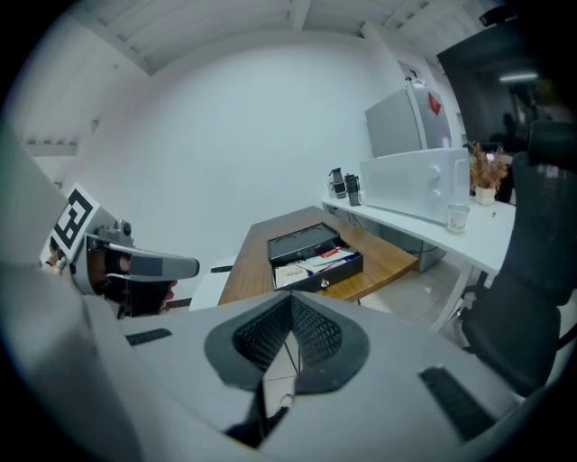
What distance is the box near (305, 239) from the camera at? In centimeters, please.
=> 46.4 cm.
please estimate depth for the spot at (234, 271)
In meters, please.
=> 0.522 m.
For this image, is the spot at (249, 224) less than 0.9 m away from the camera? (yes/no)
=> No.
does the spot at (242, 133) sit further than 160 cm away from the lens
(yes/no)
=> No.
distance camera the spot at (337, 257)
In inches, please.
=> 14.6 in.
